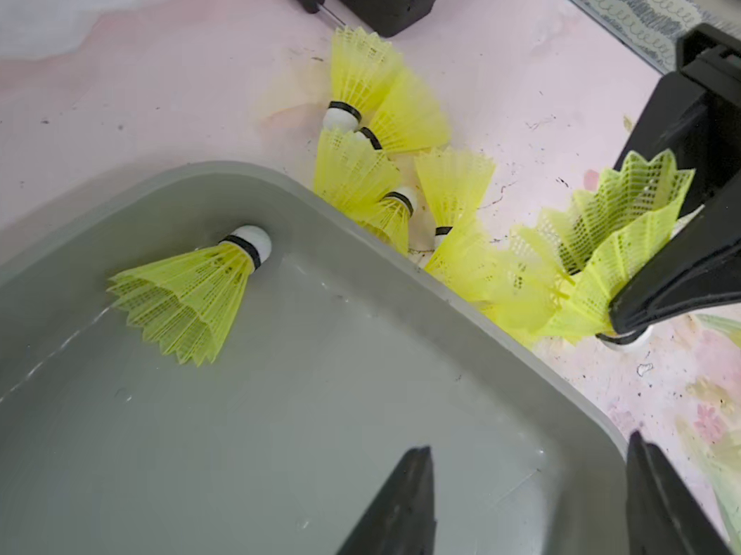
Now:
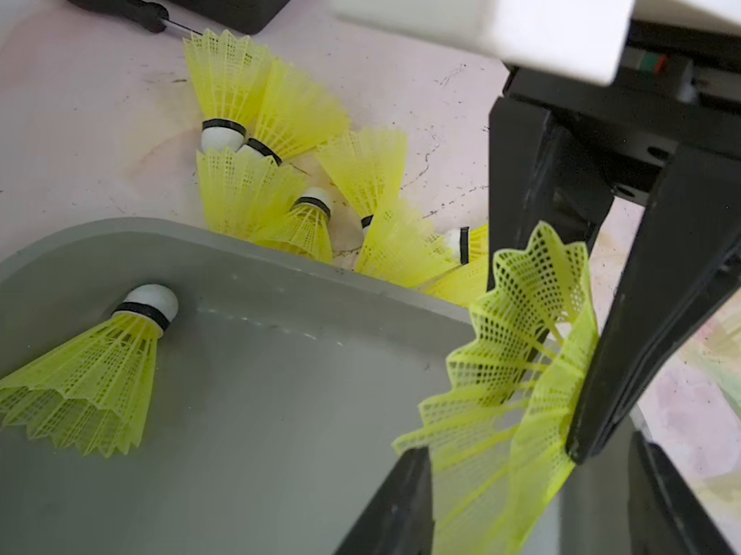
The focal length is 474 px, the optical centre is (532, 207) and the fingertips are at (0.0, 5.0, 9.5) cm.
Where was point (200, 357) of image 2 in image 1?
[274, 303]
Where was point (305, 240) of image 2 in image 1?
[390, 230]
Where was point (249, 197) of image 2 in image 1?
[354, 178]
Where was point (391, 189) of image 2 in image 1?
[469, 208]
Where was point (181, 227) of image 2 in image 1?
[296, 186]
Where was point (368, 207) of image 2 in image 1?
[446, 218]
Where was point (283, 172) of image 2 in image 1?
[385, 165]
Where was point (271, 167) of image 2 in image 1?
[377, 157]
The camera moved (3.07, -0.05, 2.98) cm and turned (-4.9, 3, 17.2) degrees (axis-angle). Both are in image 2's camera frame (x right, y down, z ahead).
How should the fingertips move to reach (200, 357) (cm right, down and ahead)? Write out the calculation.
Match in image 1: (274, 303)
Lens distortion: small
With the camera's turn undone = (274, 303) rotated by (4.9, -3, -17.2) degrees = (282, 340)
Parallax in x = 282 - 200 = 82 px
Pixels from centre = 282 - 532 = -250 px
Depth = (focal length · move right - pixels from centre · move ahead) / parallax = (474 · 3.07 - (-250) · 2.98) / 82 = (1455.18 - (-745)) / 82 = 2200.18 / 82 = 26.8 cm
Right of the camera ≈ -18.7 cm
Down from the camera ≈ 8.0 cm
From the fingertips = (right, down, depth) - fingertips = (-18.7, 8.0, 26.8) - (0.0, 5.0, 9.5) = (-18.7, 3.0, 17.3) cm
Would closing now pinch that exact spot? no
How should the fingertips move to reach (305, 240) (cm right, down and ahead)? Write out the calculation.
Match in image 1: (390, 230)
Lens distortion: small
With the camera's turn undone = (390, 230) rotated by (4.9, -3, -17.2) degrees = (371, 235)
Parallax in x = 371 - 305 = 66 px
Pixels from centre = 371 - 532 = -161 px
Depth = (focal length · move right - pixels from centre · move ahead) / parallax = (474 · 3.07 - (-161) · 2.98) / 66 = (1455.18 - (-479.78)) / 66 = 1934.96 / 66 = 29.3 cm
Right of the camera = (x - centre x) · depth / focal length = (305 - 532) · 29.3 / 474 = -14.0 cm
Down from the camera = (y - centre y) · depth / focal length = (240 - 207) · 29.3 / 474 = 2.0 cm
From the fingertips = (right, down, depth) - fingertips = (-14.0, 2.0, 29.3) - (0.0, 5.0, 9.5) = (-14.0, -3.0, 19.8) cm
Would closing now pinch that exact spot? no
